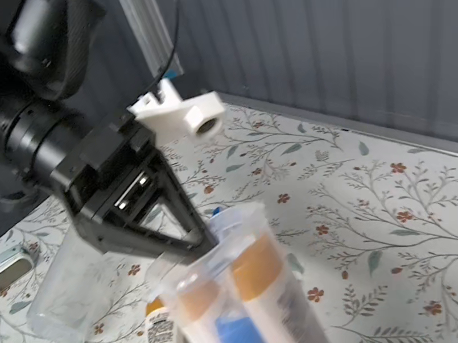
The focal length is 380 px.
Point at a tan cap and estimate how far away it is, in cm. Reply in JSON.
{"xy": [256, 268], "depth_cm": 20.9}
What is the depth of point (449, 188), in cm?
44.1
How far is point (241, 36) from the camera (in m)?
0.662
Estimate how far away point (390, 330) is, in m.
0.354
